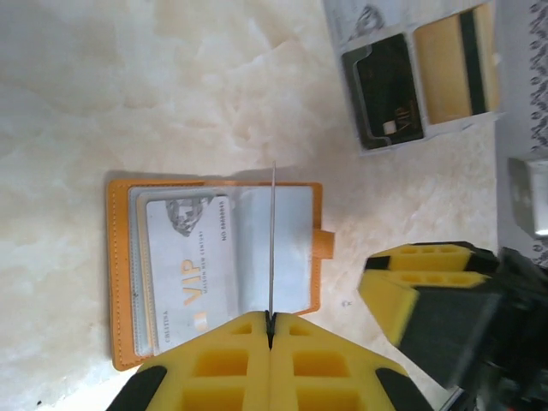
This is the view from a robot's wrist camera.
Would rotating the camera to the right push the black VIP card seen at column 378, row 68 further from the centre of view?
no
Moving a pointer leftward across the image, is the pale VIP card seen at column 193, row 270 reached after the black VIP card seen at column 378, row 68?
yes
